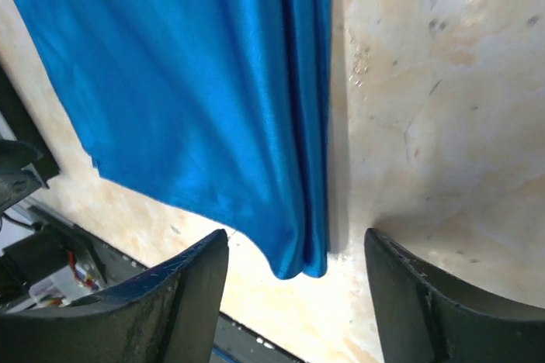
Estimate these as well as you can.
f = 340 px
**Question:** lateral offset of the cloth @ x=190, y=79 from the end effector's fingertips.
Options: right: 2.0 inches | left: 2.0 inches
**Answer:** left: 2.0 inches

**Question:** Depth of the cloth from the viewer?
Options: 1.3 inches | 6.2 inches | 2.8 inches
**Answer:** 6.2 inches

